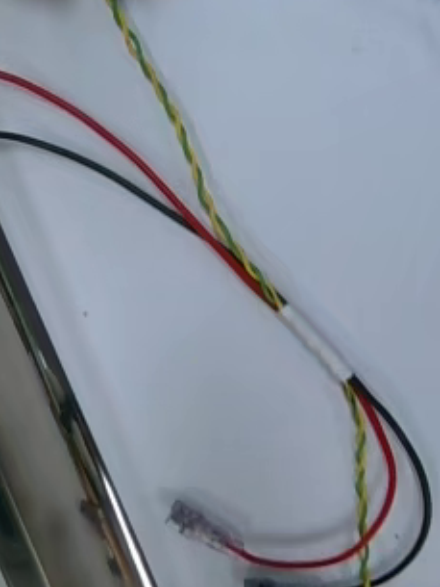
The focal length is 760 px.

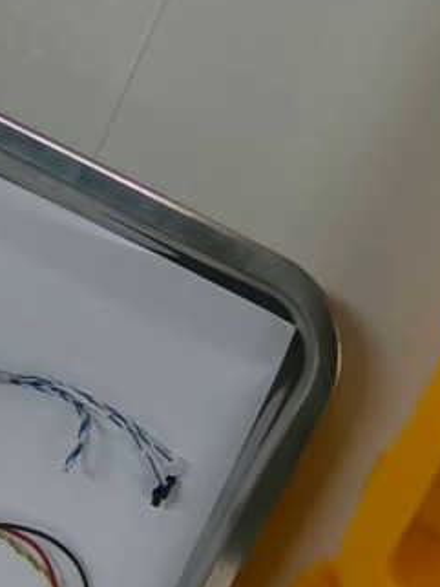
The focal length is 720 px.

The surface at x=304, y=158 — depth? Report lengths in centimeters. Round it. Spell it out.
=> Twenty-nine centimetres.
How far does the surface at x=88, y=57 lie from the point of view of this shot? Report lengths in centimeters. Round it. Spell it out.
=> Thirty centimetres.
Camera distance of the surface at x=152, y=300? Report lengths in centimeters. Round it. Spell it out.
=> Thirty centimetres.
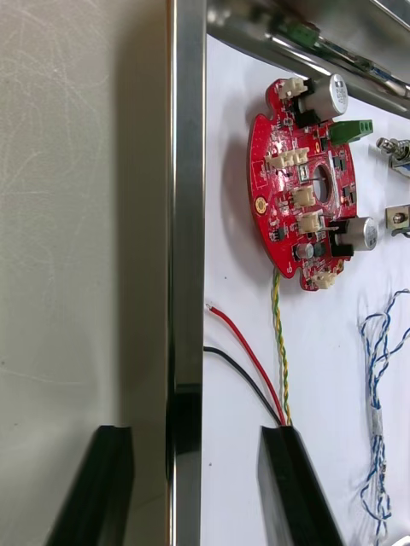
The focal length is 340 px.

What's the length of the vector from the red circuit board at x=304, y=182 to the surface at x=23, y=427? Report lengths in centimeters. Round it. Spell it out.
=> Fifteen centimetres.
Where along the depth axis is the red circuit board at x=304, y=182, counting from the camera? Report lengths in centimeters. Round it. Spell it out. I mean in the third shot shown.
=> Sixteen centimetres.
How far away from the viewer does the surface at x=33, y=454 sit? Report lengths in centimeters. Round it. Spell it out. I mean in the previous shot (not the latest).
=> Thirty-one centimetres.
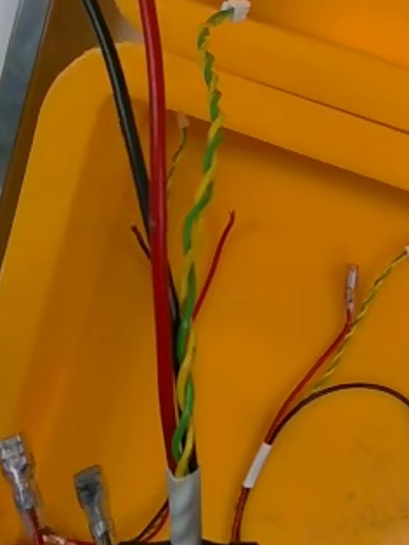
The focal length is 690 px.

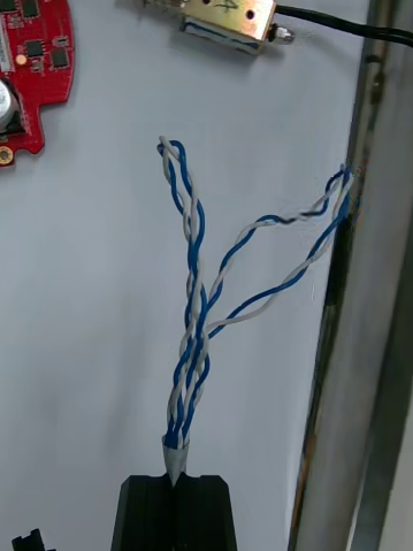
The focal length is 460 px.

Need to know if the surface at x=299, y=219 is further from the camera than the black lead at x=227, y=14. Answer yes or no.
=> Yes.
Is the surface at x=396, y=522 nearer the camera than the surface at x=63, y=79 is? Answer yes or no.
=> No.
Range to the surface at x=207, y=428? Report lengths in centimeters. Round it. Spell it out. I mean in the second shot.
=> Twenty-nine centimetres.
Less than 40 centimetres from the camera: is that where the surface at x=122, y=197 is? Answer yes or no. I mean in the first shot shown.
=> Yes.
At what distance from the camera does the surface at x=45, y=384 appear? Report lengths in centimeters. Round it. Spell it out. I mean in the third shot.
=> Eleven centimetres.
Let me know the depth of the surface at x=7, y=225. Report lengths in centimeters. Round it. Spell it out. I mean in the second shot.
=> Thirty-one centimetres.
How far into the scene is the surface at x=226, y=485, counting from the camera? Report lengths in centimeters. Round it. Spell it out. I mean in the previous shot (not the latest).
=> Thirty centimetres.
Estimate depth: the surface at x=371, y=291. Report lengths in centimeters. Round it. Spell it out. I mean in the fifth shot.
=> Sixteen centimetres.
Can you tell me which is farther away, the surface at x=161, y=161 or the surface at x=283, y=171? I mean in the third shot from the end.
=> The surface at x=283, y=171.
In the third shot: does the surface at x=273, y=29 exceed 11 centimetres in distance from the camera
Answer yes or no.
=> Yes.
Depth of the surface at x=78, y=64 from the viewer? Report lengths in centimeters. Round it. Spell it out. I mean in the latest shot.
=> Sixteen centimetres.
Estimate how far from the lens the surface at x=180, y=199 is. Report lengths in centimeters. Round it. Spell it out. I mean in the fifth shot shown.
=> Seventeen centimetres.
